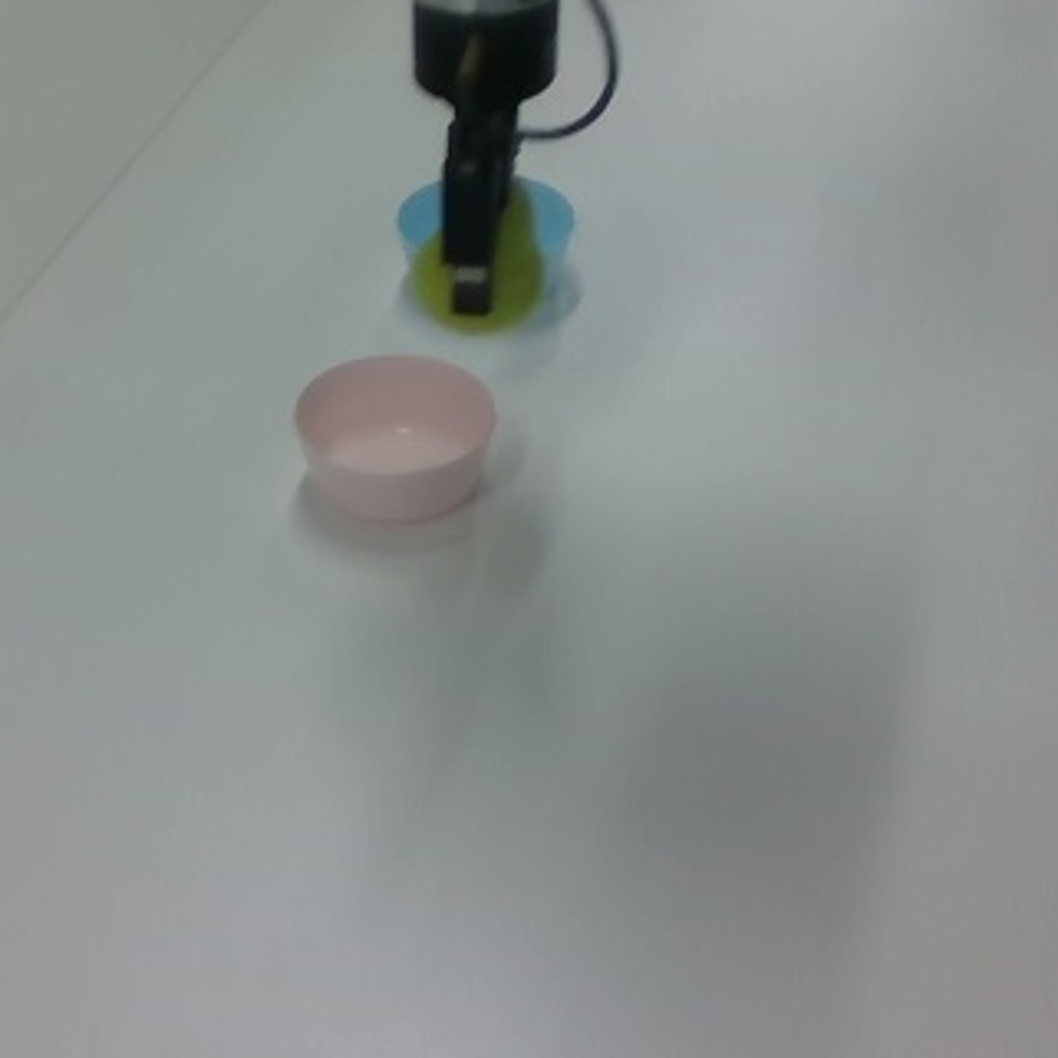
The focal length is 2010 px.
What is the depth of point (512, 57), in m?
0.989
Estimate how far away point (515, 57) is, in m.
0.990
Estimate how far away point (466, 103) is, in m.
1.005
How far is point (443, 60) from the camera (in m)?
0.999
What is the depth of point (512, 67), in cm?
99.3
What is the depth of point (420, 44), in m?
1.008
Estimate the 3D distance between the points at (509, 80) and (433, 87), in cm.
3.9
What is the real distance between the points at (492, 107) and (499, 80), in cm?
1.5
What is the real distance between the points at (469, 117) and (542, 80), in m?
0.040
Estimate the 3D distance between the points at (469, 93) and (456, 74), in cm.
1.2
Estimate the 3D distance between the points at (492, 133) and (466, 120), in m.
0.015
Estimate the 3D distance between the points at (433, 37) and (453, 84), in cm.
2.5
